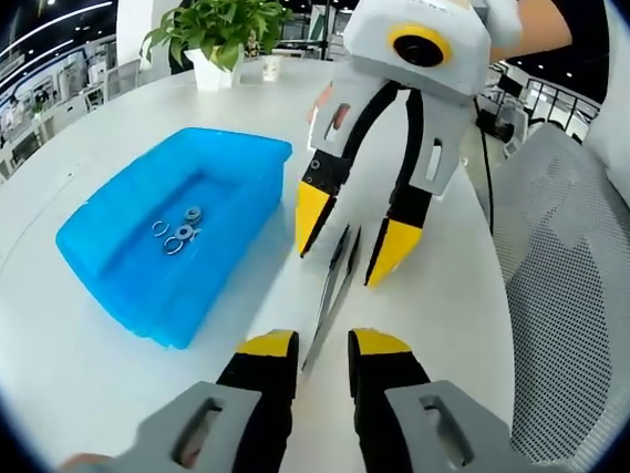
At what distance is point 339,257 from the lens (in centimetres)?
17.1

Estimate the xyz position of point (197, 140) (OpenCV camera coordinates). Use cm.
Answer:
(-11.4, -9.1, 19.2)

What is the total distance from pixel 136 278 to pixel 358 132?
182 millimetres

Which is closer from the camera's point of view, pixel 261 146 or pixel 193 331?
pixel 193 331

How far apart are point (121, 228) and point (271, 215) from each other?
0.135 metres

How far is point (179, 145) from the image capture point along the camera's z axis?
186 mm

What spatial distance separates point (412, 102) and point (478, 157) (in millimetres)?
3396

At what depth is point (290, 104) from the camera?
415 millimetres

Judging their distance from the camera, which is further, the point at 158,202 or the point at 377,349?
the point at 158,202

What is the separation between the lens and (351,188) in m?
0.231

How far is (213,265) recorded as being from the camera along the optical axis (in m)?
0.123

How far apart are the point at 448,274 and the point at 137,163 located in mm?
274

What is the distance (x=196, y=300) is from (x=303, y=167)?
183 mm

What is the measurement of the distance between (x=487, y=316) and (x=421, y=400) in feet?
0.464

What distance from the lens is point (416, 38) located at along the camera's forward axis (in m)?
0.060

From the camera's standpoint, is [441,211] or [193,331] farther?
[441,211]

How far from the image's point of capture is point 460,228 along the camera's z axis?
0.209 meters

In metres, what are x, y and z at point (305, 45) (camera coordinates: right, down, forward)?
(-0.092, -1.507, 1.403)

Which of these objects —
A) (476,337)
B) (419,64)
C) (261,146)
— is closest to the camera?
(419,64)

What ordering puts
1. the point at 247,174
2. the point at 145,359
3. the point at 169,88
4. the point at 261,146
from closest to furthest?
1. the point at 145,359
2. the point at 261,146
3. the point at 247,174
4. the point at 169,88

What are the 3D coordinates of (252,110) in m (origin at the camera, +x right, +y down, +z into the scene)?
(-0.117, -0.232, 0.377)

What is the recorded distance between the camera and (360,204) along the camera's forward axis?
0.215m

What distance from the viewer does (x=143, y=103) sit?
0.447 meters
